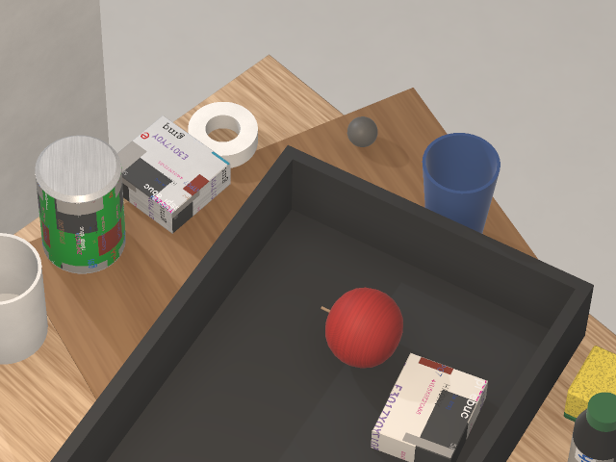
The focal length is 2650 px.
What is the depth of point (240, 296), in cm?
232.0
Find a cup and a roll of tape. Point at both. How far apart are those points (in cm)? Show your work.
Cup: at (460, 178), depth ≈ 233.7 cm
Roll of tape: at (227, 120), depth ≈ 243.0 cm
Difference across the image ≈ 21.5 cm
Depth difference = 243.0 - 233.7 = 9.3 cm
Total distance = √(difference across the image² + depth difference²) = √(21.5² + 9.3²) = 23.4 cm
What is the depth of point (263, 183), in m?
2.306
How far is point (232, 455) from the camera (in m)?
2.221
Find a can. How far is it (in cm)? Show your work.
Pixel: (81, 204)
Opposite edges: (76, 135), (84, 273)
Size in pixels = √((84 - 76)² + (273 - 135)²) = 138 px
True size ≈ 12.6 cm
Depth = focal length × true size / size in pixels = 2650 × 12.6 / 138 = 242.0 cm
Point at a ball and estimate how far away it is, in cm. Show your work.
Pixel: (362, 132)
Opposite edges: (347, 131), (377, 131)
Size in pixels = 377 - 347 = 30 px
True size ≈ 2.7 cm
Depth = focal length × true size / size in pixels = 2650 × 2.7 / 30 = 238.5 cm
